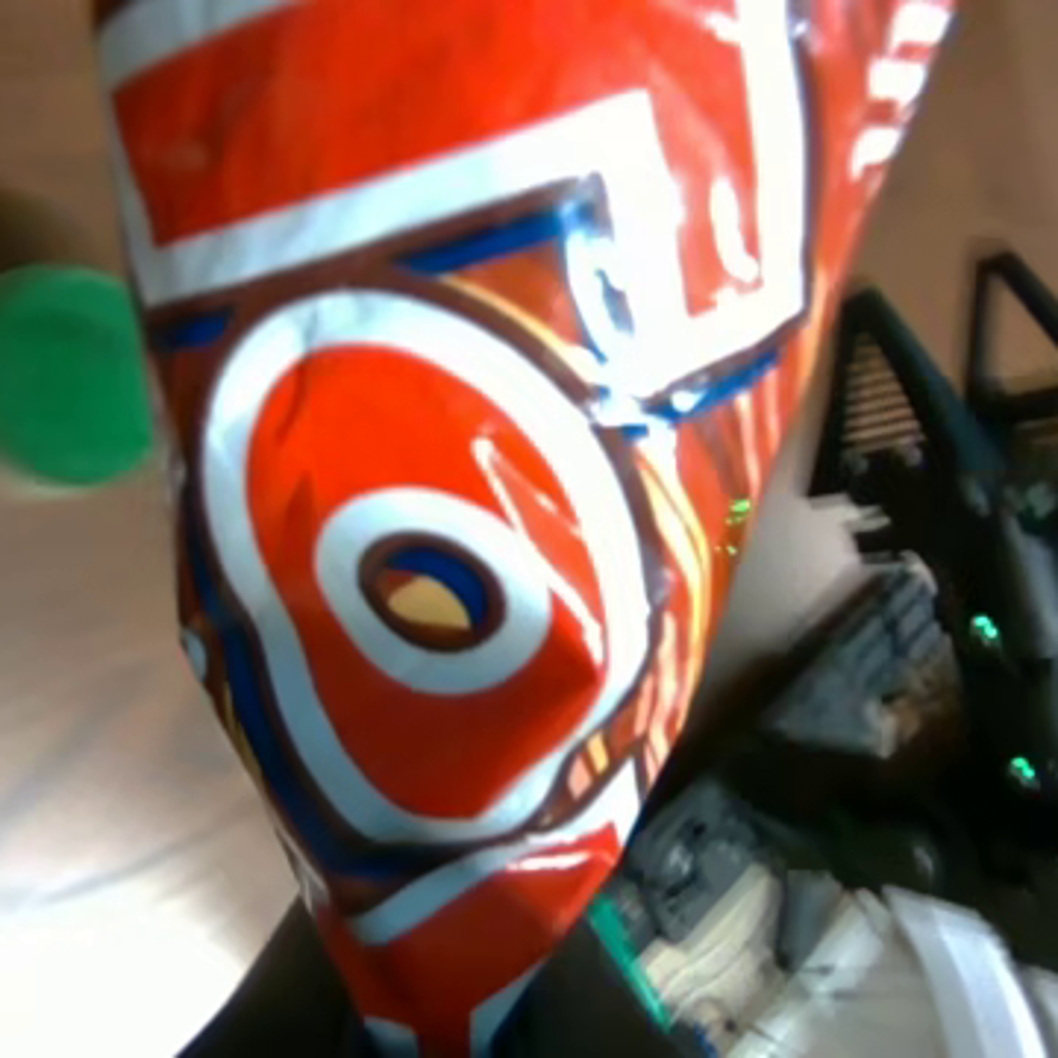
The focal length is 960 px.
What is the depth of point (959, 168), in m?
0.700
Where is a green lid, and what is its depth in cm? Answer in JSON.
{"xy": [42, 342], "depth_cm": 27.8}
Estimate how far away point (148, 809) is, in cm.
38.1
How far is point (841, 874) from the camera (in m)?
0.461
